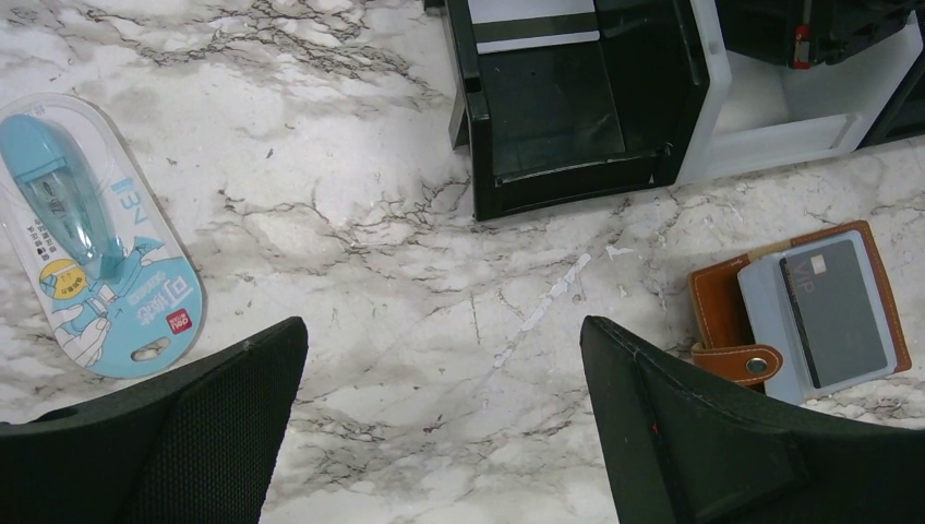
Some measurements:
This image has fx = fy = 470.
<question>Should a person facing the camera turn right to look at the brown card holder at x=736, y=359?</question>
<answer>No.</answer>
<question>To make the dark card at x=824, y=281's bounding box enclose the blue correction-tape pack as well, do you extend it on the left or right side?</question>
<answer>Left.</answer>
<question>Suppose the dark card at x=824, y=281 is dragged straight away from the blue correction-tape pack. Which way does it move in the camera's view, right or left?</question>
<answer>Right.</answer>
